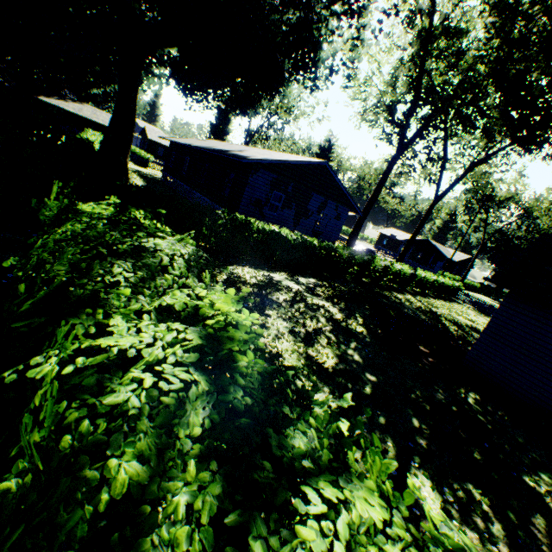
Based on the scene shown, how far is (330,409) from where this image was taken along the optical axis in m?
5.28

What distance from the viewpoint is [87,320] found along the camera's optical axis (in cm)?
162

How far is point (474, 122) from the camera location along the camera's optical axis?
25.0 meters

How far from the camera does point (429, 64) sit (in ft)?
69.5

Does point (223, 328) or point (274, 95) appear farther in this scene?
point (274, 95)

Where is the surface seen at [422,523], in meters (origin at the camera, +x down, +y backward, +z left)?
(0.94, -1.04, -0.55)

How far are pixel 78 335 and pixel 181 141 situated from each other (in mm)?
29839

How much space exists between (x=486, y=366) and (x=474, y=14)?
21.9 m

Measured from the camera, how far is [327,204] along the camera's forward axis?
22.1m

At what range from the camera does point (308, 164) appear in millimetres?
19438

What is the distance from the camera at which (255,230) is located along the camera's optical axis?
14.2m

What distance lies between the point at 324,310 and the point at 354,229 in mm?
16825

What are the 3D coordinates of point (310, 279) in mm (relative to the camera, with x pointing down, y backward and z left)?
(158, -14484, -1788)

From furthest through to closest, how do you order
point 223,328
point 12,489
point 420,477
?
1. point 420,477
2. point 223,328
3. point 12,489

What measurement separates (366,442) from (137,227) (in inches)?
155

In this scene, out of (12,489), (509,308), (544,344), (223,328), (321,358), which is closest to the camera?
(12,489)

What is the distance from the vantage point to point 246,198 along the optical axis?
18.0 metres

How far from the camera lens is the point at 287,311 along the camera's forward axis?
9055 millimetres

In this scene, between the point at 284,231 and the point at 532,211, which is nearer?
the point at 284,231

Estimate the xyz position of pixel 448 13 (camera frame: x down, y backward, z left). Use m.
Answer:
(-14.91, -15.66, -9.81)

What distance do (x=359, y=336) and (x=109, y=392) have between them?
29.1 ft

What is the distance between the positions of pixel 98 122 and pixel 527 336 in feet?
207

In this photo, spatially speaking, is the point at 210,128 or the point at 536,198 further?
the point at 210,128
